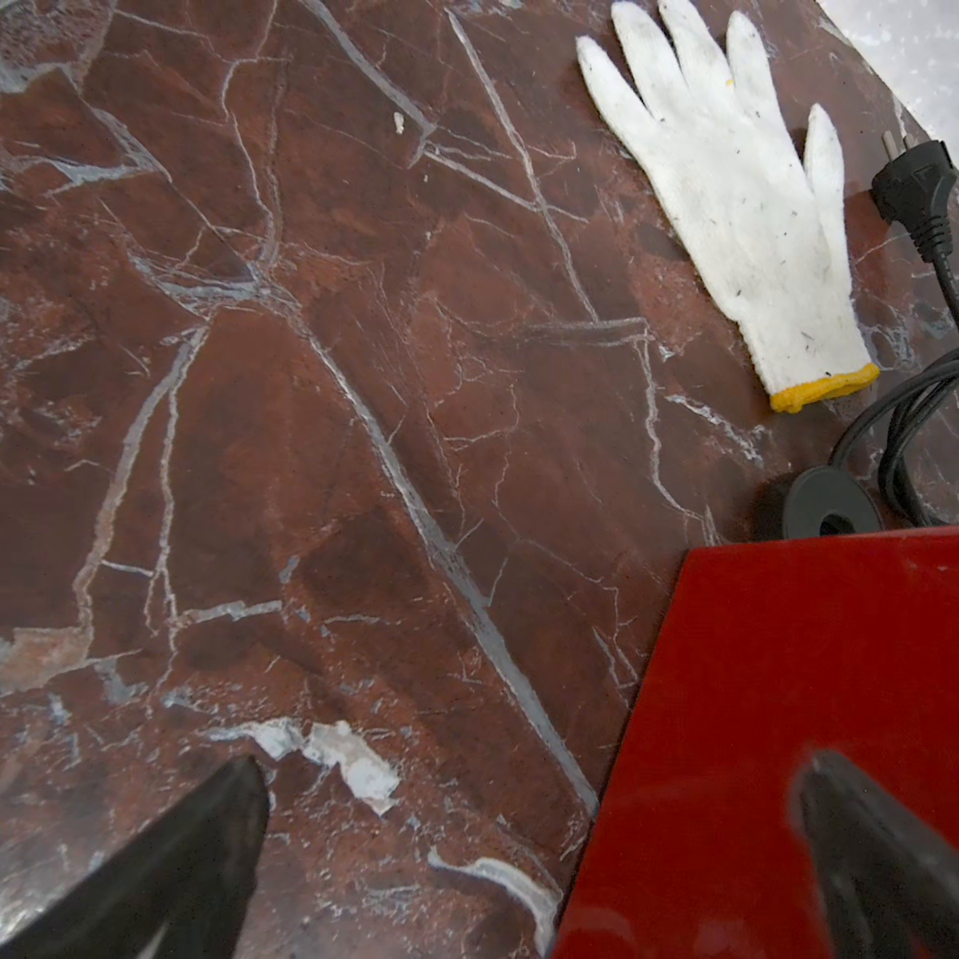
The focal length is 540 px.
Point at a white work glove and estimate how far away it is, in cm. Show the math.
Location: (756, 214)
Endpoints: (673, 46), (871, 381)
Span in the image = sqrt((871 - 673)^2 + (381 - 46)^2) = 389 px
Actual span: about 18.9 cm
Depth = focal length * actual span / span in the image = 540 * 18.9 / 389 = 26.2 cm
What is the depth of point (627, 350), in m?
0.229
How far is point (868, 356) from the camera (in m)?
0.273
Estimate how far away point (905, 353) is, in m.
0.301
